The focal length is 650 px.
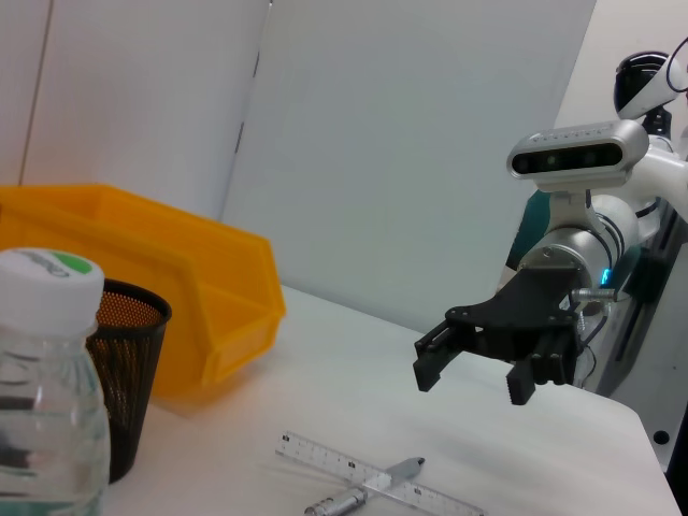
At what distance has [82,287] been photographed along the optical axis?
0.19 meters

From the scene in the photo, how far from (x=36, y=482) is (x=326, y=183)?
73.8cm

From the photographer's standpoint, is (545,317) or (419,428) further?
(419,428)

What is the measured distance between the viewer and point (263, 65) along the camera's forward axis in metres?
0.90

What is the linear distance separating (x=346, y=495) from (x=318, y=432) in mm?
97

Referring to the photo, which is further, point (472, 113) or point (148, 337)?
point (472, 113)

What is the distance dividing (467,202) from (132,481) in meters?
0.59

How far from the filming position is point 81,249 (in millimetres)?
500

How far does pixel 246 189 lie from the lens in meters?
0.94

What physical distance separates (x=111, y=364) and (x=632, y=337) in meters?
1.95

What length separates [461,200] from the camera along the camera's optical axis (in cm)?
86.5

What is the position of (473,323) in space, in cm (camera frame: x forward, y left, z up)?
(44.9, -9.4, -4.3)

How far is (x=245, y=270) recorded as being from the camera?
599 mm

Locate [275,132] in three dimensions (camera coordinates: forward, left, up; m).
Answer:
(0.915, 0.084, 0.179)

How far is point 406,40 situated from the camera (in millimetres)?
852

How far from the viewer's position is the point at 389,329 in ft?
2.79

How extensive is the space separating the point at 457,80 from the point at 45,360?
740mm

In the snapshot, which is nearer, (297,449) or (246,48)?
(297,449)

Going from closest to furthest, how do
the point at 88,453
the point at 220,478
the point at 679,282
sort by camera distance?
the point at 88,453
the point at 220,478
the point at 679,282

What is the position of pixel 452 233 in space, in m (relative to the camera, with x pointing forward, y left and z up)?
(0.875, -0.155, 0.036)

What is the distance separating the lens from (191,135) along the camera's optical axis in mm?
805

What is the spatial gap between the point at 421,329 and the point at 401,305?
0.141ft

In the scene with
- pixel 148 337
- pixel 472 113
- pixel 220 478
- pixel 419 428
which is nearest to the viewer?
pixel 148 337
